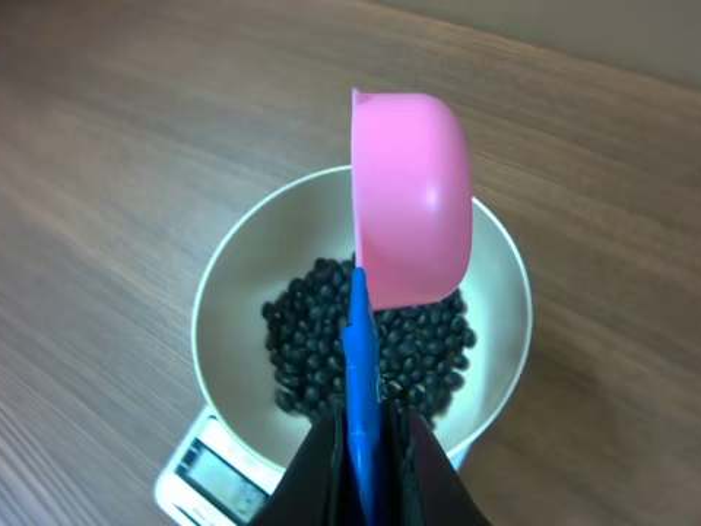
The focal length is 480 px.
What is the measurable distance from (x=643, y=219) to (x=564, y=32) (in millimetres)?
189

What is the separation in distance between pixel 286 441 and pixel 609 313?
0.22 meters

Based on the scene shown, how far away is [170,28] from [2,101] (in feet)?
0.66

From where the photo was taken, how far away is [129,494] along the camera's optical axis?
314 millimetres

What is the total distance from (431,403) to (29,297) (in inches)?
13.73

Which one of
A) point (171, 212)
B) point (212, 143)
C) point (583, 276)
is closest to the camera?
point (583, 276)

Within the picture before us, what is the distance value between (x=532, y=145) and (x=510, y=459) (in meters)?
0.24

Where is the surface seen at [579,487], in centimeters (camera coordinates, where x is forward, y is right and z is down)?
(26.4, 13.1, 12.9)

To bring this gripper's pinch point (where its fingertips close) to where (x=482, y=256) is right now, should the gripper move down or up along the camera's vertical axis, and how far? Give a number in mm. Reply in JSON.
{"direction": "up", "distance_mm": 38}

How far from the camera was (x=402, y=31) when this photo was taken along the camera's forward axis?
46.7 centimetres

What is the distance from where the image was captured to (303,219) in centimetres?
28.9

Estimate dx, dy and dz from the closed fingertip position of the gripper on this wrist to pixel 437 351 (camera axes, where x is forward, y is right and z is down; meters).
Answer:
(0.172, 0.045, 0.015)

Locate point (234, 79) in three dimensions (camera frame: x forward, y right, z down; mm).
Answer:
(482, -116, -185)

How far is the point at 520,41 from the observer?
16.94 inches

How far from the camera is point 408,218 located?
127mm

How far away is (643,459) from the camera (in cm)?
26.3

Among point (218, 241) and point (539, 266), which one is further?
point (218, 241)

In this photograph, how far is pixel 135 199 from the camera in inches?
17.05

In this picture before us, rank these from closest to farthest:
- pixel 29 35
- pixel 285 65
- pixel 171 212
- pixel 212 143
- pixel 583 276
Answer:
pixel 583 276
pixel 171 212
pixel 212 143
pixel 285 65
pixel 29 35

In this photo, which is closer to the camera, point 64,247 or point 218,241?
point 218,241

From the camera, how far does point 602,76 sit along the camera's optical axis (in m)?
0.39

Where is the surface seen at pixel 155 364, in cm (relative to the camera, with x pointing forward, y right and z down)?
(35.4, -14.2, 7.4)

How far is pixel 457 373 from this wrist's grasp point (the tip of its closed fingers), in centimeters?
18.2

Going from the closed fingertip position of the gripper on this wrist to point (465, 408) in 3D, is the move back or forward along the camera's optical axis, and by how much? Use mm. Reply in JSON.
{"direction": "forward", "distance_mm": 152}

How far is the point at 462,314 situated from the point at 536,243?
0.10 meters

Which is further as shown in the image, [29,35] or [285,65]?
[29,35]

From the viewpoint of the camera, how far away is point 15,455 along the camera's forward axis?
34.3 centimetres
